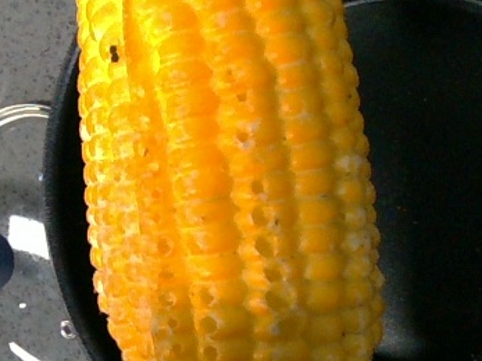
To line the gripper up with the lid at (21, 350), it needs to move 10 cm left.
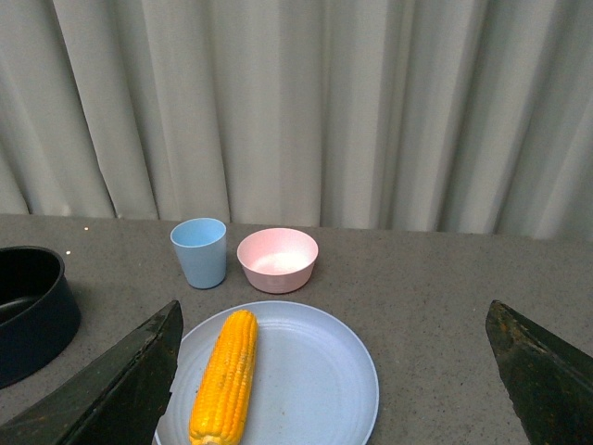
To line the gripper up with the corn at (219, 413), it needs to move 8 cm left.
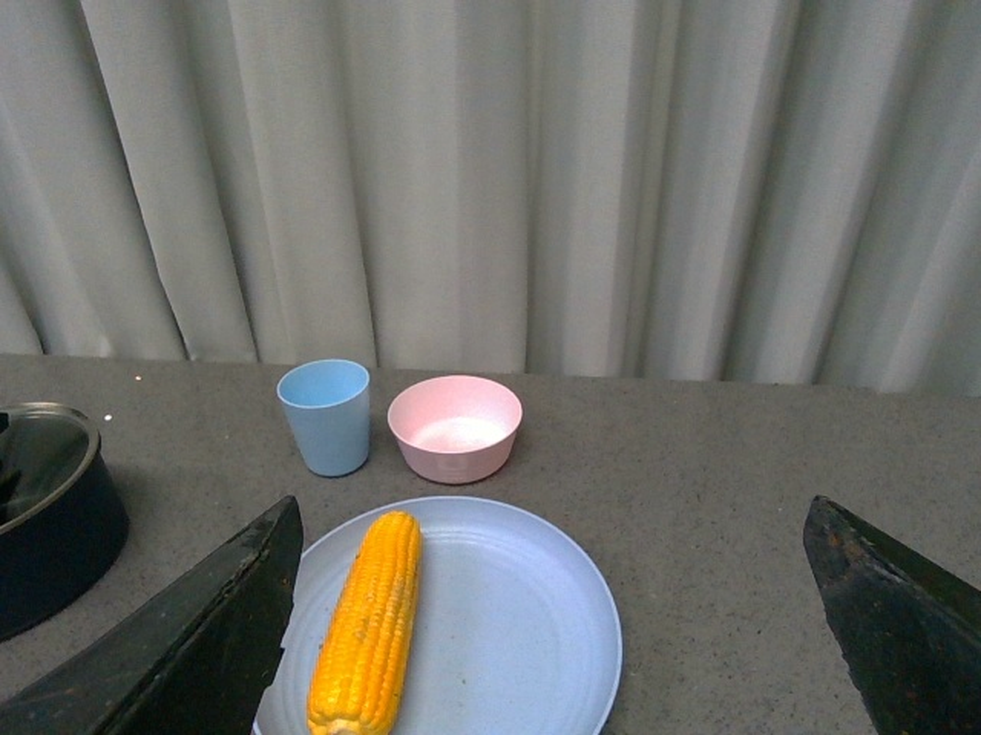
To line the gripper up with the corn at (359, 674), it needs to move 8 cm left.
